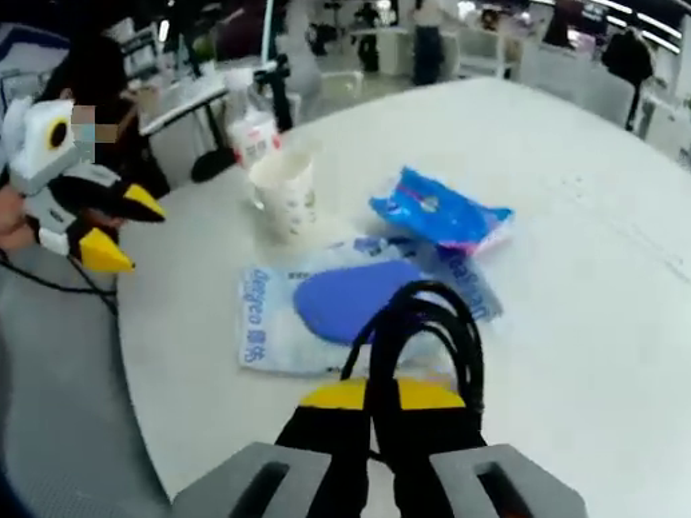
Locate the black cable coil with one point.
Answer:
(420,326)

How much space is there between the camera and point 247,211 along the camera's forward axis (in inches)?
14.26

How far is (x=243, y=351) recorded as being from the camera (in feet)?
0.683

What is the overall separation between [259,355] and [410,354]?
11.6 cm

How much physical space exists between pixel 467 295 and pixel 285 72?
24.40 inches

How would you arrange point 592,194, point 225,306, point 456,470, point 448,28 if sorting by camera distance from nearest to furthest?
point 456,470 → point 225,306 → point 592,194 → point 448,28

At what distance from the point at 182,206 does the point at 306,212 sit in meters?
0.264

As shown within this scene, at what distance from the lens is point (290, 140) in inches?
19.57

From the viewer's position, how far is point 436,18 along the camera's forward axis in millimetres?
2244

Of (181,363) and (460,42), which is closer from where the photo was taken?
(181,363)

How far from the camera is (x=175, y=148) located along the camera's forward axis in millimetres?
1439

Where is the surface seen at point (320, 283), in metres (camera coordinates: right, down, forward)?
(-0.023, 0.022, 0.251)

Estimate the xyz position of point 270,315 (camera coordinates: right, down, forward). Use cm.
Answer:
(-6.5, 4.9, 23.6)

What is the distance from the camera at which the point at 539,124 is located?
1.529ft

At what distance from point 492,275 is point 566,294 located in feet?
0.266

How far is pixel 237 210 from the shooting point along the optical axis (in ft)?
1.212

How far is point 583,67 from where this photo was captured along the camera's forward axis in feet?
1.723

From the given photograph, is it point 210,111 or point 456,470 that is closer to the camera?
point 456,470
